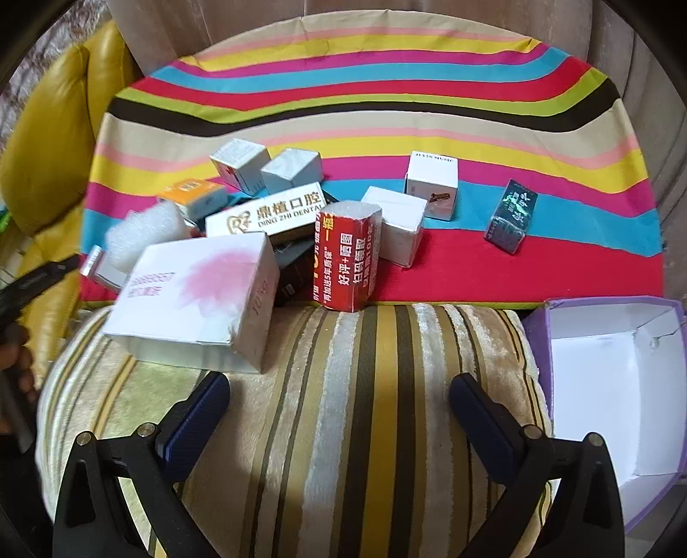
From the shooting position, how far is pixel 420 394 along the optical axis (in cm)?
10.2

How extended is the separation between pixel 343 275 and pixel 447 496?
0.12 meters

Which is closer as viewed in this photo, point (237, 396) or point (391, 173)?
point (237, 396)

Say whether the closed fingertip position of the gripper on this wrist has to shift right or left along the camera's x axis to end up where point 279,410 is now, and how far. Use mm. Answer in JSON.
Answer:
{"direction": "left", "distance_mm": 25}

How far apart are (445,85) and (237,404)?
0.54m

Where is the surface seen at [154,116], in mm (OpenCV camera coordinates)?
(-312, -308, 288)

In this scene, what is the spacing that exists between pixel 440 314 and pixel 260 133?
35.0cm

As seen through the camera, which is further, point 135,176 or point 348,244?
point 135,176

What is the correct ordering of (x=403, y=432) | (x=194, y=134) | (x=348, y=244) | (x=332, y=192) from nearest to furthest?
(x=403, y=432) → (x=348, y=244) → (x=332, y=192) → (x=194, y=134)

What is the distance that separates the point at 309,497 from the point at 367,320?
0.304ft

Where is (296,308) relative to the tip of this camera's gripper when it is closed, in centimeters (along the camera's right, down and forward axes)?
(-2.8, -3.0, 4.0)

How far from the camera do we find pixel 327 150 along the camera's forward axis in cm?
26.9

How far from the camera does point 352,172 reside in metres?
0.24

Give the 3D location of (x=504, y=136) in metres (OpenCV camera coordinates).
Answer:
(0.226, -0.220, 0.258)

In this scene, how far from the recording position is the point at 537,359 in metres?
0.15

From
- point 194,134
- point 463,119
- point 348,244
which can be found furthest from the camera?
point 194,134

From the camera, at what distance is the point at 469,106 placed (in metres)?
0.30

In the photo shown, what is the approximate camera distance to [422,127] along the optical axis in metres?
0.28

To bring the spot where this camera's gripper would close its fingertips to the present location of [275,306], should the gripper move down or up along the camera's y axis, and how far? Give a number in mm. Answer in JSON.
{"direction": "up", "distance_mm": 31}

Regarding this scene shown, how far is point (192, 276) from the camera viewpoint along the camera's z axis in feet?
0.37

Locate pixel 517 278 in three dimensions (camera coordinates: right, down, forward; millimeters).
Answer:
(140, -15, 173)

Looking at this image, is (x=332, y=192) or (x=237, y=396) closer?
(x=237, y=396)

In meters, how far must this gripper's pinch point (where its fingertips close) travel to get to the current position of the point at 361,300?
0.04

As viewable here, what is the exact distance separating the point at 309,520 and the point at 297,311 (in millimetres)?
117

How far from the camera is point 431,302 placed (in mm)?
177

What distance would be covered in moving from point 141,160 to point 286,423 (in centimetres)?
44.1

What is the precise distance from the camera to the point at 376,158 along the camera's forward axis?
0.25 metres
